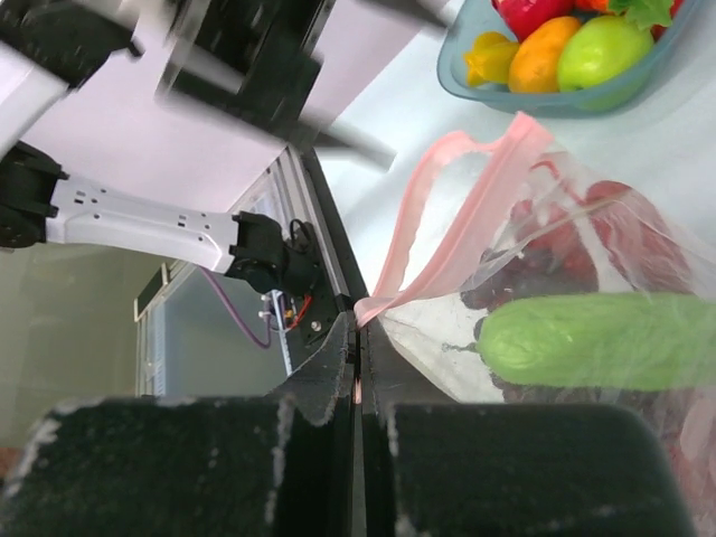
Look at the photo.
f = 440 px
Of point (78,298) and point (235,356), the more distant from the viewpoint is point (78,298).
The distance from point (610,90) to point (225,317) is 680 mm.
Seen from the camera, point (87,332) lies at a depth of 1971 mm.
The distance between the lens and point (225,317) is 805 mm.
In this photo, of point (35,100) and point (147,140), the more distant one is point (147,140).
